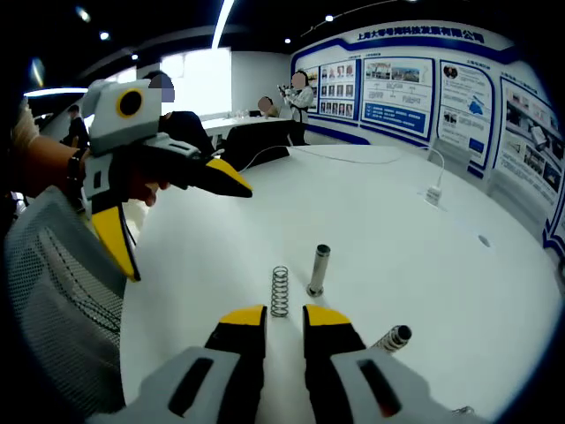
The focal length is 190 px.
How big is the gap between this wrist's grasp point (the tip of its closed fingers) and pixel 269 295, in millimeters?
49

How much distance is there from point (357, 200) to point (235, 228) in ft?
0.734

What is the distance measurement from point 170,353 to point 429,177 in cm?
76.7

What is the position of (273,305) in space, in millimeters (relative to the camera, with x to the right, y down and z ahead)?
(-11, 80, 158)

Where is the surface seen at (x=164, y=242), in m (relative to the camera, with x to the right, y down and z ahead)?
(-0.172, 0.035, 0.224)

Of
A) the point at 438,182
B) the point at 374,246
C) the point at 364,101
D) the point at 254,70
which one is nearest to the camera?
the point at 374,246

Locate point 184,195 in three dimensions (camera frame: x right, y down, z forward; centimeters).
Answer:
(-21.2, -4.7, 34.6)

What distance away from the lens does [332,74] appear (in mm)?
2497

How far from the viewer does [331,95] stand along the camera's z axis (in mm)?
2747

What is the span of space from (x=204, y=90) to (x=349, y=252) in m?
4.419

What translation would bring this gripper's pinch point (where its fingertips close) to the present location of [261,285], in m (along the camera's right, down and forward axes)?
(-0.028, 0.006, 0.052)

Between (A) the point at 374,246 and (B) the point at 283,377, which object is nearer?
(B) the point at 283,377

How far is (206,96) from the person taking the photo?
316.8cm

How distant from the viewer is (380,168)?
1.701ft

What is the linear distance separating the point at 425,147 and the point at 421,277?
2.200 metres

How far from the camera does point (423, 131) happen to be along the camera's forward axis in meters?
1.525

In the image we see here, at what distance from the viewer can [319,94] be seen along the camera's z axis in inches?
119.34

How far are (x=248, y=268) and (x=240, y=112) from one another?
3.551 meters

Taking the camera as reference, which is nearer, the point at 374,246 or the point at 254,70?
the point at 374,246

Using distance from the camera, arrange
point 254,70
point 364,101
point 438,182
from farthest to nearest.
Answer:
point 254,70, point 364,101, point 438,182

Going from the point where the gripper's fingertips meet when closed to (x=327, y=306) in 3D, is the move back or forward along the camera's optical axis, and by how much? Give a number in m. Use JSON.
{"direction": "forward", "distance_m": 0.032}

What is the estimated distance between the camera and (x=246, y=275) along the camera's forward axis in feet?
0.618

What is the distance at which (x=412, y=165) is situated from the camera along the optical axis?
0.604 meters

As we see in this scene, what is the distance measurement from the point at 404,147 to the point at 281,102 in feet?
10.779

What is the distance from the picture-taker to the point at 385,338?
0.295ft

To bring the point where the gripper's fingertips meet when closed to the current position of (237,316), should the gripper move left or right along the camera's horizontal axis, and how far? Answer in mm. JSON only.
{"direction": "left", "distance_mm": 28}

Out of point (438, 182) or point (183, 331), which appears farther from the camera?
point (438, 182)
